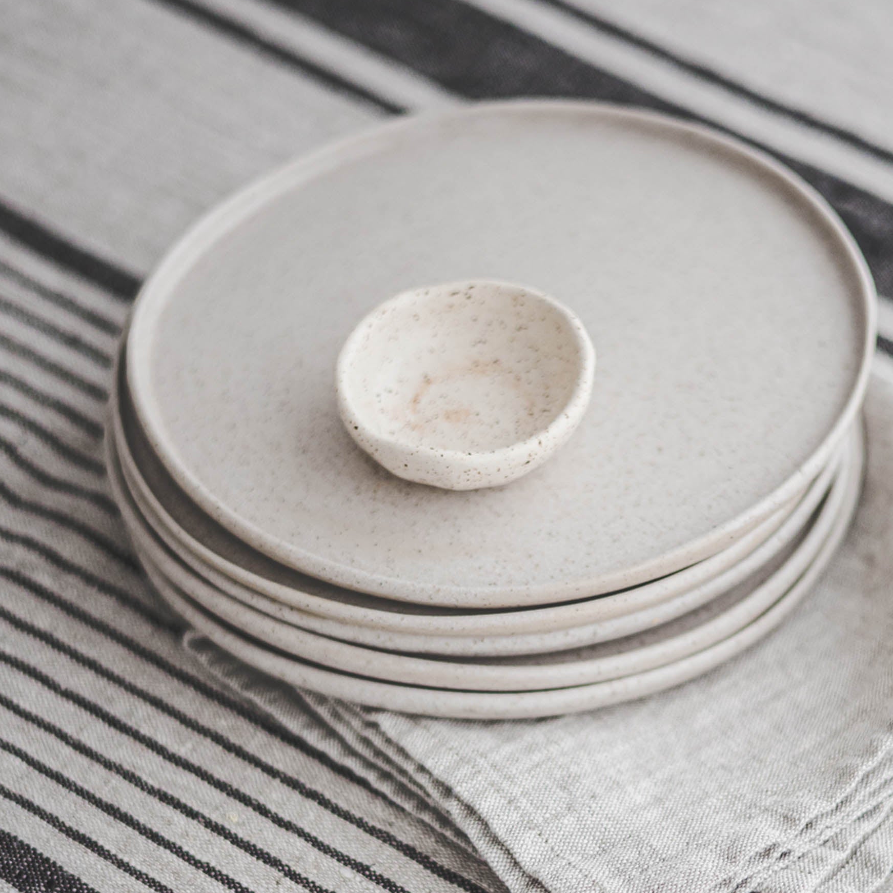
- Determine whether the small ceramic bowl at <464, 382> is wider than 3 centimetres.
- yes
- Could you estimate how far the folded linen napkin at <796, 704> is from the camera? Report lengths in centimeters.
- around 57.6 centimetres
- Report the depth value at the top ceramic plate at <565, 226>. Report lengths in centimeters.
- around 63.2 centimetres
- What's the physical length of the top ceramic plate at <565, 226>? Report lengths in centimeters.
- around 20.0 centimetres
